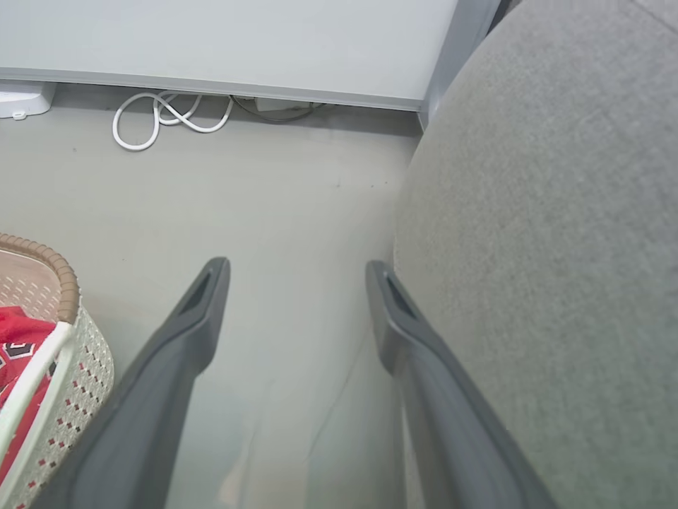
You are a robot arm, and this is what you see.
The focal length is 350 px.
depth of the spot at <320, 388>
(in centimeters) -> I'd estimate 35.4 cm.
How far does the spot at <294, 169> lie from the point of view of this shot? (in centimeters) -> 53.7 cm from the camera.
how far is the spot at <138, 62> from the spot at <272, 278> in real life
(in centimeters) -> Roughly 39.4 cm in a straight line.
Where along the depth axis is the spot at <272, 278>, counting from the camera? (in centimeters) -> Depth: 42.0 cm.
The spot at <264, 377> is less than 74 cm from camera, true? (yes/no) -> yes
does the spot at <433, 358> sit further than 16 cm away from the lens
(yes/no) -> no
